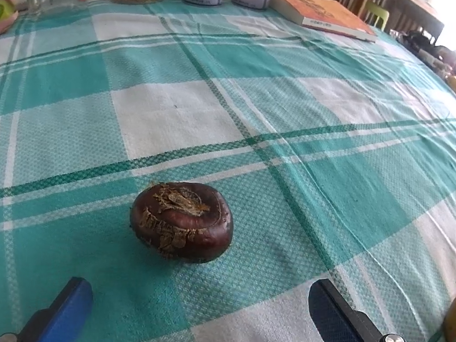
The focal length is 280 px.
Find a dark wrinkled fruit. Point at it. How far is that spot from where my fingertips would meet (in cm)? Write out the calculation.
Where the fingertips would meet: at (198, 276), depth ≈ 13.1 cm
Dark wrinkled fruit: at (185, 220), depth ≈ 11.5 cm
Forward = object depth − fingertip depth = 11.5 − 13.1 = -1.6 cm
Right of the fingertips ≈ -0.5 cm
Down from the fingertips ≈ -2.7 cm
Straight-line distance = √(forward² + right² + down²) = √((-1.6)² + (-0.5)² + (-2.7)²) = 3.2 cm
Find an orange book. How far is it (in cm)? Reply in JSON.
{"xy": [306, 10], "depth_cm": 36.6}
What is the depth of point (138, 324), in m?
0.114
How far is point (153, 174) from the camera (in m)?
0.161
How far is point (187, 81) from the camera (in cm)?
22.1
